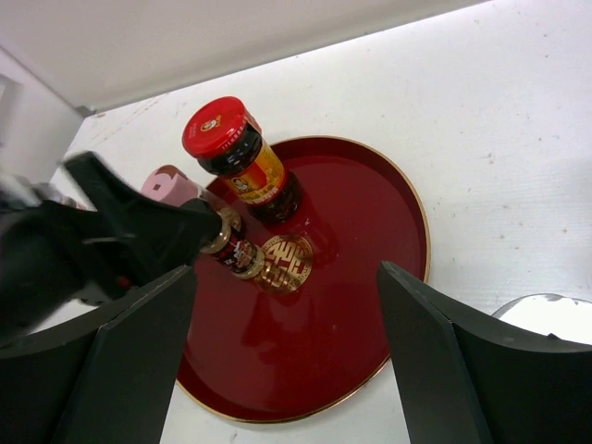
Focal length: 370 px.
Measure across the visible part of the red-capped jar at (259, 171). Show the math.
True size ~ 14.1 cm
Opposite edges: (198, 110), (296, 208)
Size in the image = sqrt((296 - 198)**2 + (208 - 110)**2) = 139 px
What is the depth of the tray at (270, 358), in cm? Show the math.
True size ~ 28.7 cm
Opposite edges: (287, 421), (333, 137)
Size in the image = sqrt((333 - 287)**2 + (421 - 137)**2) = 288 px
Distance from the camera = focal length * true size / size in the image = 370 * 28.7 / 288 = 36.9 cm
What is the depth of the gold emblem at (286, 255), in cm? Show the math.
True size ~ 6.4 cm
Opposite edges: (280, 293), (290, 234)
Size in the image = sqrt((290 - 280)**2 + (293 - 234)**2) = 60 px
Distance from the camera = focal length * true size / size in the image = 370 * 6.4 / 60 = 39.5 cm
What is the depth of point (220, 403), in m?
0.328
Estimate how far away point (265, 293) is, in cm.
37.5
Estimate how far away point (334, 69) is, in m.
0.505
